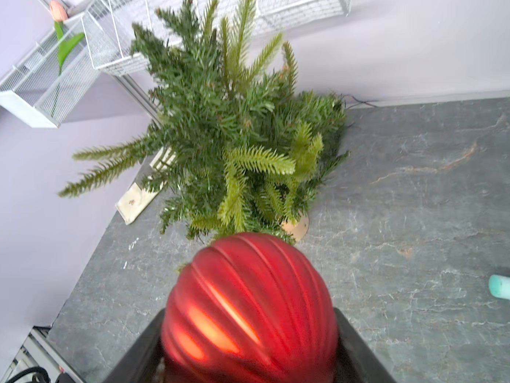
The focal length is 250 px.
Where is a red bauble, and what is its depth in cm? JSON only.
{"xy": [249, 332], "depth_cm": 6.5}
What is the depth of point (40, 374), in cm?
51.4
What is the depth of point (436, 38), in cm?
42.2
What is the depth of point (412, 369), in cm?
32.5
